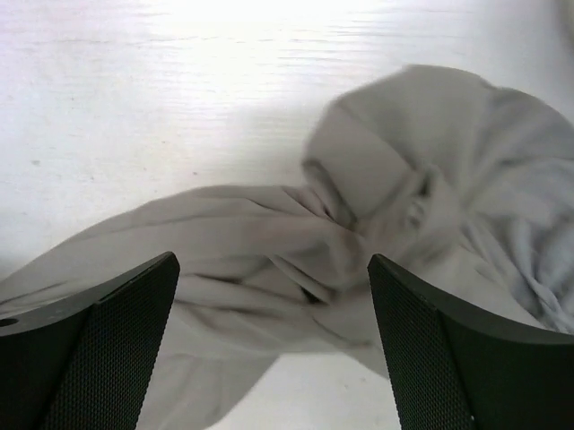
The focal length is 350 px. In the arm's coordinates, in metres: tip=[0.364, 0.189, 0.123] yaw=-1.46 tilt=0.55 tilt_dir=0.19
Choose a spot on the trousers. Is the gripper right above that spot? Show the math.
Trousers: pixel (359, 206)
Spot straight below the gripper: (285, 193)
Gap right in the picture ≈ 0.052 m
Gap up in the picture ≈ -0.008 m
Picture right, in the arm's axes = (cos(yaw), sin(yaw)) = (cos(-1.46), sin(-1.46)) = (0.111, -0.994)
Picture up, in the arm's axes = (-sin(yaw), cos(yaw)) = (0.994, 0.111)
Move = gap right × picture right + gap up × picture up = 0.052 × (0.111, -0.994) + (-0.008) × (0.994, 0.111) = (-0.002, -0.053) m
Goal = tip + move = (0.364, 0.189) + (-0.002, -0.053) = (0.362, 0.136) m
Distance to move = √((-0.002)² + (-0.053)²) = 0.053 m
Lined up (within 0.02 m)? 0.053 ≥ 0.02, so no
